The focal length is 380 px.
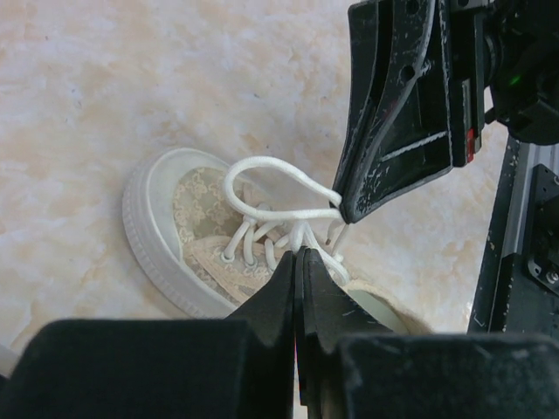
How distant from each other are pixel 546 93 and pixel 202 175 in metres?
0.255

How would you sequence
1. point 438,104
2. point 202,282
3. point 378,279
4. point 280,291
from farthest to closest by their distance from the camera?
1. point 378,279
2. point 202,282
3. point 438,104
4. point 280,291

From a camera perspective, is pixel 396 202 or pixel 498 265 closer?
pixel 396 202

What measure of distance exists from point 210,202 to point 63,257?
10.2cm

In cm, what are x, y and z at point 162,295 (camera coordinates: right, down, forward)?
(-8.2, 6.1, 27.1)

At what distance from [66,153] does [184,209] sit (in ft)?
0.362

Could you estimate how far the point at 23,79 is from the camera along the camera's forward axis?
11.76 inches

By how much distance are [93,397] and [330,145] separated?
0.377 metres

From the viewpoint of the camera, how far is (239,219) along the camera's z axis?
27.9 centimetres

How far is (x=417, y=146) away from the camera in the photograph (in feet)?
0.720

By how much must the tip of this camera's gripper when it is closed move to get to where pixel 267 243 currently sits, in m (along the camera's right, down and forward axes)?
(-0.017, 0.003, 0.102)

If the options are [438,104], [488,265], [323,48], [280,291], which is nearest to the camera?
[280,291]

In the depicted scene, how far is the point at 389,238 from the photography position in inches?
14.56

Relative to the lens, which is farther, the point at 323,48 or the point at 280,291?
the point at 323,48

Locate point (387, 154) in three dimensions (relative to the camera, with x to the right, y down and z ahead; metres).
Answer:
(0.059, -0.030, 0.201)

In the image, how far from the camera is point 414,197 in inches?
16.05

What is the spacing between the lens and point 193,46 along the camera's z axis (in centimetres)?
37.8

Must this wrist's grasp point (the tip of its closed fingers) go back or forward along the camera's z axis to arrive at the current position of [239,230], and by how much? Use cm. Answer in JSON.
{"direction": "forward", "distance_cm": 10.2}

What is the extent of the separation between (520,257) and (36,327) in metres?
0.472

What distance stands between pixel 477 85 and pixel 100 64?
0.975 ft

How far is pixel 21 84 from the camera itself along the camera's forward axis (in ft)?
0.973

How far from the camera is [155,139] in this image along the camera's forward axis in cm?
31.9

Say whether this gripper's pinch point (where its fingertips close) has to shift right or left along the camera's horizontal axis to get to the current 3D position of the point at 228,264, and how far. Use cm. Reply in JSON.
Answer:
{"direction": "left", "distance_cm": 4.2}

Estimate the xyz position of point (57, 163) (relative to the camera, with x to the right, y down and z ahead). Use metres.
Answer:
(-0.161, -0.033, 0.282)

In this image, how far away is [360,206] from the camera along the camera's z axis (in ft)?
0.633

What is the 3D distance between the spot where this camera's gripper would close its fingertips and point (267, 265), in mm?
100

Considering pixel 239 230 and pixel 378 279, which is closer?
pixel 239 230
